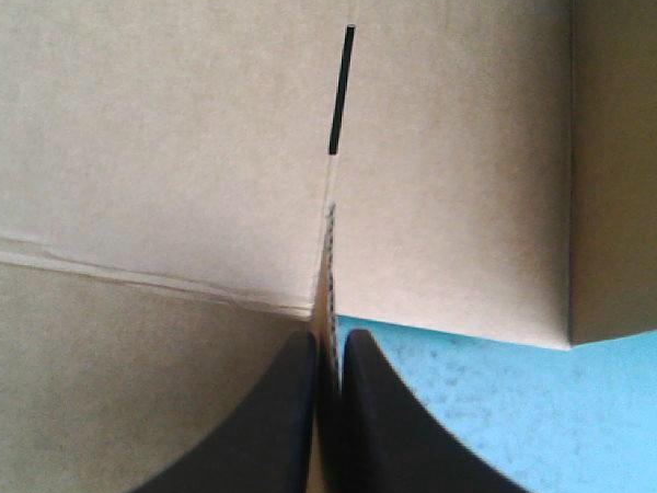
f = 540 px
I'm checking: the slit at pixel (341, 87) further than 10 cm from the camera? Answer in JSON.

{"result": true}

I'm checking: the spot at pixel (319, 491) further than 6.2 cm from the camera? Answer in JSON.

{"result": true}

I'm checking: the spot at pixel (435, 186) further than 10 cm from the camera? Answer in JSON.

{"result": true}

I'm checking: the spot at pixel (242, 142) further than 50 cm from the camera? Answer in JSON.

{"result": false}

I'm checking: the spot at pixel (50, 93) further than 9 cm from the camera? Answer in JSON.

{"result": true}

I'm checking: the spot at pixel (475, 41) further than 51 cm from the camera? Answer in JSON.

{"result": false}

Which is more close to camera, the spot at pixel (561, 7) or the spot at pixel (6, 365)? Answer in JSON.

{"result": "spot at pixel (6, 365)"}

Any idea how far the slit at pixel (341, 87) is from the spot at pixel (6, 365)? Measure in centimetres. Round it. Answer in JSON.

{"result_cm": 16}

